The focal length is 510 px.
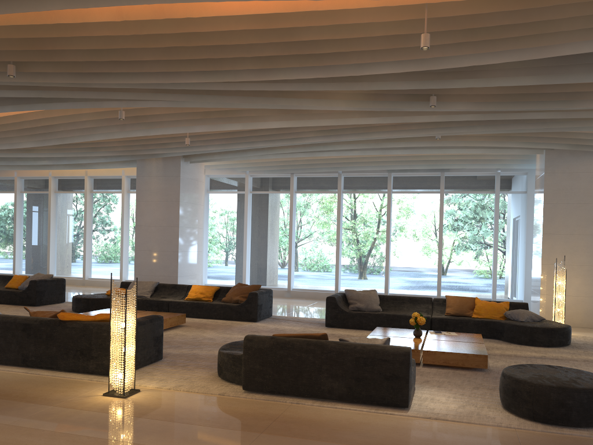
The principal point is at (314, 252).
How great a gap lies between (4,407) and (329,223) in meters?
10.6

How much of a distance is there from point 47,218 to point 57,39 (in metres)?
12.4

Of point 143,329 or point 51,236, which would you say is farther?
point 51,236

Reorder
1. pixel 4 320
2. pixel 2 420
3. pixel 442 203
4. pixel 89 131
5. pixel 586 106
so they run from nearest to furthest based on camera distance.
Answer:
1. pixel 2 420
2. pixel 4 320
3. pixel 586 106
4. pixel 89 131
5. pixel 442 203

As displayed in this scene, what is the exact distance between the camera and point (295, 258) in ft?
48.4

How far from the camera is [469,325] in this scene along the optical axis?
28.7ft

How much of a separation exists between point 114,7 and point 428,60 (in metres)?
3.50

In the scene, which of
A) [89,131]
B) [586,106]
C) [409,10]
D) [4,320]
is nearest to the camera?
[409,10]

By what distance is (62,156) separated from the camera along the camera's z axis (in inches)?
495

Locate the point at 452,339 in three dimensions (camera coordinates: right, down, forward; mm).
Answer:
(1961, 1243, 7284)

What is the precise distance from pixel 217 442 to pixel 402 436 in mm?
1468

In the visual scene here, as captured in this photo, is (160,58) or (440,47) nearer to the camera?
(440,47)

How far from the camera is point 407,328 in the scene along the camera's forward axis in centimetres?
897

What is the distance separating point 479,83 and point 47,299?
9.93 meters

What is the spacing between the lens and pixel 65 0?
443 cm

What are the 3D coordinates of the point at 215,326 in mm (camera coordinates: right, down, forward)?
(-1770, 1326, 9167)

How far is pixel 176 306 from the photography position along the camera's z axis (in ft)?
33.3

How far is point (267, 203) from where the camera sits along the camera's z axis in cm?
1496

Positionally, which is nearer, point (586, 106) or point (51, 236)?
point (586, 106)

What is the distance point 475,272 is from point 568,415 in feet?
30.7

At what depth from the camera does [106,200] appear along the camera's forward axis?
16.4m

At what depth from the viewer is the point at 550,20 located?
503 cm

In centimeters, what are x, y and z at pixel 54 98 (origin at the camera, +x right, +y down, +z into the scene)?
(-397, -235, 786)
